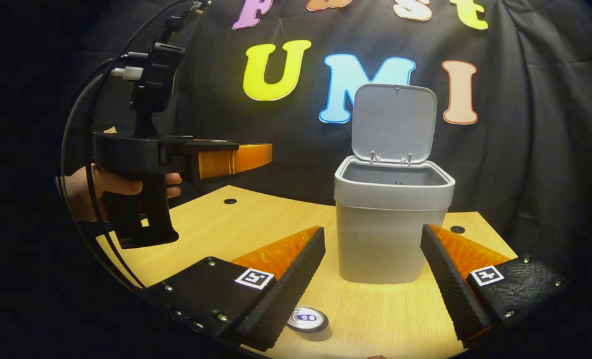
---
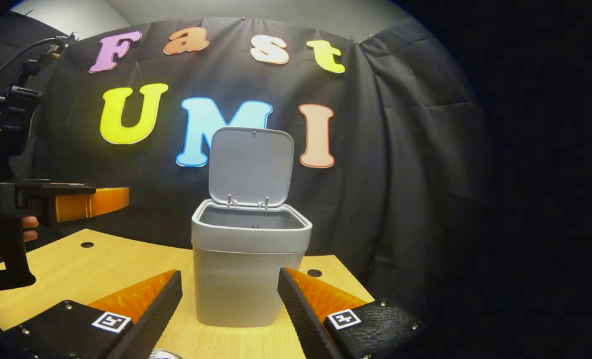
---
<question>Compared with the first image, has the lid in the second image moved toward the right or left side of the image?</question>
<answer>left</answer>
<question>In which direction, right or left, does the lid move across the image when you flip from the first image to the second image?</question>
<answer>left</answer>
